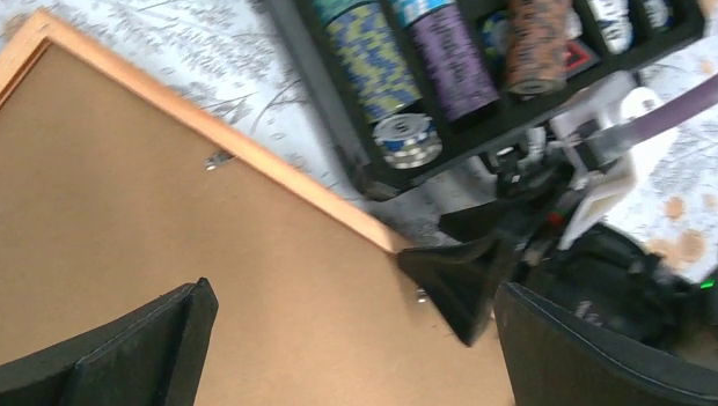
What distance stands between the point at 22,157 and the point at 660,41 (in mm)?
468

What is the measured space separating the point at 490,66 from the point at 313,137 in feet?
0.438

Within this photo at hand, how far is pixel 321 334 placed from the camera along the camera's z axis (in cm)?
33.8

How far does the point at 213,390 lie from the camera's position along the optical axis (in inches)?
12.37

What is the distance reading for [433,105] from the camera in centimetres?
33.6

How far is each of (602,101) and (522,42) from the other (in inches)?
5.27

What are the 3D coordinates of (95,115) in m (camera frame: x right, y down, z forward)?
(-0.167, -0.055, 0.316)

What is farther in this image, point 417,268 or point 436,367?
point 436,367

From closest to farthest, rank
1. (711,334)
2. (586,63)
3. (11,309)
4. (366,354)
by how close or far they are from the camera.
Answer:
(711,334) → (11,309) → (366,354) → (586,63)

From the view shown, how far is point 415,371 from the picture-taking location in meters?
0.354

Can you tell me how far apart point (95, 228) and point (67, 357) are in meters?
0.251

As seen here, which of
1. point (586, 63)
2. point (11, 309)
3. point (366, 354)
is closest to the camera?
point (11, 309)

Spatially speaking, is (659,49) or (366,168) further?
(659,49)

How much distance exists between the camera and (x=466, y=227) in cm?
35.8

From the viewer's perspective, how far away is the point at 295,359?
33.1cm

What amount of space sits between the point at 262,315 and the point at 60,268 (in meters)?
0.125

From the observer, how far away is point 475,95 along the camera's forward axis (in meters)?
0.328

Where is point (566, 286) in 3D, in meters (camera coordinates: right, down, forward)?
(0.108, 0.043, 0.256)

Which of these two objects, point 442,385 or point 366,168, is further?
point 442,385

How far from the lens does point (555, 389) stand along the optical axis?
102 mm

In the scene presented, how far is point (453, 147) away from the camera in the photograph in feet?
1.107

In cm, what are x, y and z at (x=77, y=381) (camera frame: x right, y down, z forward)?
(-4.5, 2.8, 7.8)

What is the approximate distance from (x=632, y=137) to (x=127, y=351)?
205mm
